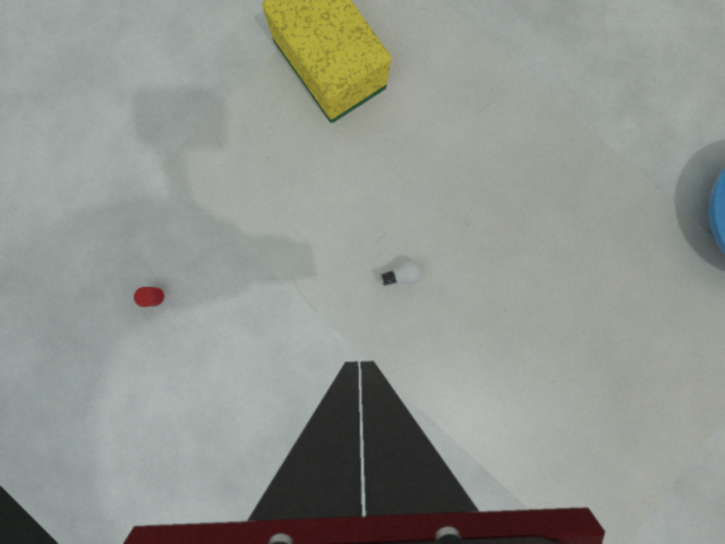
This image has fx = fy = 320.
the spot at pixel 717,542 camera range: 26.7cm
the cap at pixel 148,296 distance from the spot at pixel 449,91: 30.6cm
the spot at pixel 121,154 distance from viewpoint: 27.4cm
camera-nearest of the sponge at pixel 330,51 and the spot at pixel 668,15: the sponge at pixel 330,51
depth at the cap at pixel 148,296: 25.3cm
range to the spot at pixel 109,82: 27.8cm
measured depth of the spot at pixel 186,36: 28.3cm
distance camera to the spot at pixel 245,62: 28.3cm
